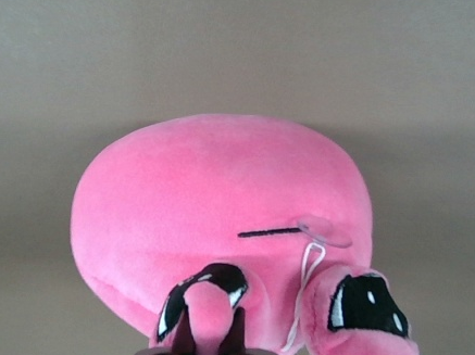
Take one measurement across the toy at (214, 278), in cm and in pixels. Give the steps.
True span ~ 16.9 cm
Opposite edges: (114, 311), (371, 229)
Apparent span = sqrt((371 - 114)**2 + (311 - 229)**2) = 270 px
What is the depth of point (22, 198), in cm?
36.5
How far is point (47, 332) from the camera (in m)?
0.400
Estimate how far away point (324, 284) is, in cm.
18.7
